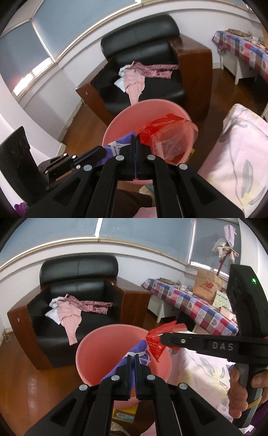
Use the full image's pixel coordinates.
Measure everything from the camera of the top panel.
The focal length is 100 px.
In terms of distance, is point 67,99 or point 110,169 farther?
point 67,99

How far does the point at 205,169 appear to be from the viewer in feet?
0.541

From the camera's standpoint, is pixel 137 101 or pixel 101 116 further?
pixel 101 116

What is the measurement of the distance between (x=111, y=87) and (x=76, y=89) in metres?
0.292

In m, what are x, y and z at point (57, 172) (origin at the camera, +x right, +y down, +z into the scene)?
(-0.112, 0.091, 0.098)

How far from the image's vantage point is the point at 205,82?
447 millimetres

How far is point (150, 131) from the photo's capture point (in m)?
0.150

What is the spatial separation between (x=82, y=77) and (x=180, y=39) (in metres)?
1.522

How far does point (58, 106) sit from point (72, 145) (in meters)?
0.701

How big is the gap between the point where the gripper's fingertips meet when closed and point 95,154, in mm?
62

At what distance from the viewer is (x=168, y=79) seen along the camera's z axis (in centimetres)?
59.5

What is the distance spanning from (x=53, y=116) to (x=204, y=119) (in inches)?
74.81

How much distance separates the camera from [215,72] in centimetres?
93.2

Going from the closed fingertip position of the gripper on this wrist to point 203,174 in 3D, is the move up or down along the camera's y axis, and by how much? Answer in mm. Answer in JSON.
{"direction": "down", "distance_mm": 105}

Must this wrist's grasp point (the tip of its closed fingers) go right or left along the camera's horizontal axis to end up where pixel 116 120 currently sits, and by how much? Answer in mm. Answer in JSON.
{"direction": "left", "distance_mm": 54}

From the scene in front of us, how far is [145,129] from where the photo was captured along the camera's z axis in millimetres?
154

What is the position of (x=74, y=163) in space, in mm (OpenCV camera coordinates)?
(-87, 76, 116)

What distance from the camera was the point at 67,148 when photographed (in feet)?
3.645

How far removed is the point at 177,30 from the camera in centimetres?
64.9

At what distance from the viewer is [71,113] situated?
158.0cm

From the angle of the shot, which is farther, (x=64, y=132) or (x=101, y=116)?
(x=64, y=132)

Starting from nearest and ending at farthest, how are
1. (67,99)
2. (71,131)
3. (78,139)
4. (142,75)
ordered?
(142,75), (78,139), (71,131), (67,99)

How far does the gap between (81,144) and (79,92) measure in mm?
689

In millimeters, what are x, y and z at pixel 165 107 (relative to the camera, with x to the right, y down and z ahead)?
(85, -9, 280)

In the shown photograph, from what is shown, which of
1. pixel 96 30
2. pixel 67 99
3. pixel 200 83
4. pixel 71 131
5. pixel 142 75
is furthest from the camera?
pixel 67 99

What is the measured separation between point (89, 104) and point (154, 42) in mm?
776

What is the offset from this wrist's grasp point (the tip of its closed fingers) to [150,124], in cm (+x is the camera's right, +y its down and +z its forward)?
(2.5, -1.4, 3.5)
